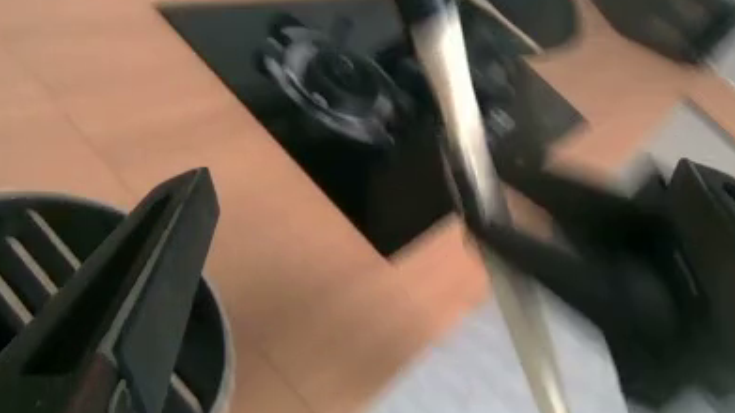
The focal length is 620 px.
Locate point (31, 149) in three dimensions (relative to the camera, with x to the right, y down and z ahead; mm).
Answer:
(-276, -47, 511)

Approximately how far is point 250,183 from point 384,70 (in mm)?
367

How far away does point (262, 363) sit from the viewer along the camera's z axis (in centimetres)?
49.4

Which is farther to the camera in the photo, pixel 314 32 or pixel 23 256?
pixel 314 32

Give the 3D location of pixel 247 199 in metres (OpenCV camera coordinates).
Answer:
(-0.118, -0.006, 0.603)

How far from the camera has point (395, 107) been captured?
0.874 metres

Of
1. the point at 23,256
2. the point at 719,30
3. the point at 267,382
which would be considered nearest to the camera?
the point at 23,256

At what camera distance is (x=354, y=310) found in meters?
0.582

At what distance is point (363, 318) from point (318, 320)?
0.169 feet

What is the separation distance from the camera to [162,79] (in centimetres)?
65.2

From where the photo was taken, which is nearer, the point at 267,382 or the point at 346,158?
the point at 267,382

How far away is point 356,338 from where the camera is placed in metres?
0.561

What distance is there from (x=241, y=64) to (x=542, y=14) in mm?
586

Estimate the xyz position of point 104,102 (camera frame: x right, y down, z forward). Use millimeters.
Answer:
(-249, -99, 588)

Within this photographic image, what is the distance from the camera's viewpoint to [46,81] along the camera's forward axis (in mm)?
568

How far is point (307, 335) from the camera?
1.759ft

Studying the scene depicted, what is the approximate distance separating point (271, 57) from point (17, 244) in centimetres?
57.5

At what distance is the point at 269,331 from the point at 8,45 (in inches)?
14.13

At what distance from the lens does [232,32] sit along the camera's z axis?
769 mm

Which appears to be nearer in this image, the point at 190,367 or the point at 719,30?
the point at 190,367

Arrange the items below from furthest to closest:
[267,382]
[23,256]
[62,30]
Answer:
[62,30], [267,382], [23,256]

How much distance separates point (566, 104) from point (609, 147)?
121 millimetres

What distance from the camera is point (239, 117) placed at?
0.679m
